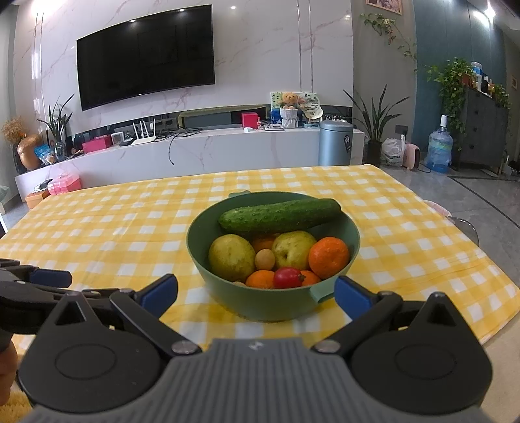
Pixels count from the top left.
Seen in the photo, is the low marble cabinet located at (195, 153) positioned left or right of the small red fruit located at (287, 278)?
Left
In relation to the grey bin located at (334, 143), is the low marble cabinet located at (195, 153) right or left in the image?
Left
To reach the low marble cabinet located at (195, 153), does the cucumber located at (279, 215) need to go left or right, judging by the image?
Left
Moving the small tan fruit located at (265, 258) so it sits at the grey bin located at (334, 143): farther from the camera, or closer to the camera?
Farther
